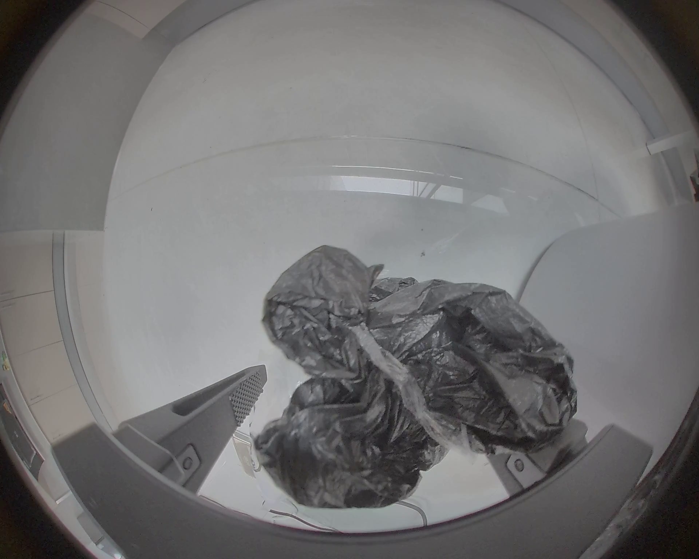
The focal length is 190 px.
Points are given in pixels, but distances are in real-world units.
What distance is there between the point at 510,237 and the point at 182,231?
17.21 inches

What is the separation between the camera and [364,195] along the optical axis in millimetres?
189

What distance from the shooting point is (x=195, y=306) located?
0.238 m

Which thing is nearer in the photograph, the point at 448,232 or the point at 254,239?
the point at 448,232

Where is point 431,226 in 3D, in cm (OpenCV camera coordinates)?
(8.5, -5.4, 18.0)

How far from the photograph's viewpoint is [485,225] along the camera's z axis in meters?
0.167

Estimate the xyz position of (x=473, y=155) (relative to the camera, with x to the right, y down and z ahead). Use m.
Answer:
(0.132, -0.133, 0.155)

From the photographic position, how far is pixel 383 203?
18.7cm

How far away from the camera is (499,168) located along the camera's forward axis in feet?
0.495

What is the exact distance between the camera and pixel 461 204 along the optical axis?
6.73 inches

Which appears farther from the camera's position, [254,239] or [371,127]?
[254,239]

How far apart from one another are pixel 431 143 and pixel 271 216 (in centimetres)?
20.0

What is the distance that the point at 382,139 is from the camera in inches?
6.78

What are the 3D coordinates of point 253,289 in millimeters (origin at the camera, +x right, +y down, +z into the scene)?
(-120, 12, 220)

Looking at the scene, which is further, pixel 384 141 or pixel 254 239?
pixel 254 239

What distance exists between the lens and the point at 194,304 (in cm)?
23.8

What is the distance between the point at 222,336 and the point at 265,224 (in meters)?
0.168

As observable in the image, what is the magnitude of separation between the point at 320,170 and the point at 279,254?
0.108 metres

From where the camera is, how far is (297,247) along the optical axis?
0.208 metres

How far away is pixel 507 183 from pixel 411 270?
14.7cm

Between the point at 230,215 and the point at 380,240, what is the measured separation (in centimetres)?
19.9
